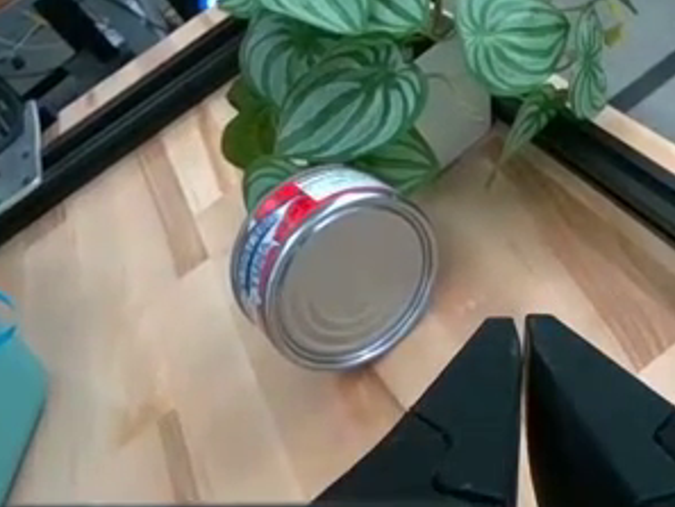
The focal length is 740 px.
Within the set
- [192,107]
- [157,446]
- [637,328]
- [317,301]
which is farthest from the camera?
[192,107]

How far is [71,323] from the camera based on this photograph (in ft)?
1.651

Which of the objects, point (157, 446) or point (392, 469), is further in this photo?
point (157, 446)

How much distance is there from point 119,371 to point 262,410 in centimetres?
11.8

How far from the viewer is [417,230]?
31.9 cm

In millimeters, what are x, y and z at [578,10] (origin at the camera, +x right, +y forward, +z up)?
(112, 331, 114)

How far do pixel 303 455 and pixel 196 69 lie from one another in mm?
402

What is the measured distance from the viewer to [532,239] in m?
0.337

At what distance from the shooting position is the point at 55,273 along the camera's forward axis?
560 millimetres

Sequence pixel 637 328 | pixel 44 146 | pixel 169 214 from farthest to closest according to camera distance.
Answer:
1. pixel 44 146
2. pixel 169 214
3. pixel 637 328

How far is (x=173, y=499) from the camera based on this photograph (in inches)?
13.98

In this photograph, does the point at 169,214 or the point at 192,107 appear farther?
the point at 192,107

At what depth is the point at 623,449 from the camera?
64 mm

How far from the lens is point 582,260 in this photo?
314 millimetres

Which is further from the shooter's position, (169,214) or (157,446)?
(169,214)

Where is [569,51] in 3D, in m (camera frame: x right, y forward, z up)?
(0.106, 0.326, 0.093)

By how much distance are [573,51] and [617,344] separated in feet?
0.452

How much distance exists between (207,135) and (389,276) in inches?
12.07

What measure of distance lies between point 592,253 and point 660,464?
0.875 feet

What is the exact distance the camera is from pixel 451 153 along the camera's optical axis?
0.377 meters

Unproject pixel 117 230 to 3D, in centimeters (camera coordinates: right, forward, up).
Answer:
(-15.3, 55.8, 1.7)

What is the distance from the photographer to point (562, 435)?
0.254 ft

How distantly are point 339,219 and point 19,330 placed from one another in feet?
1.059
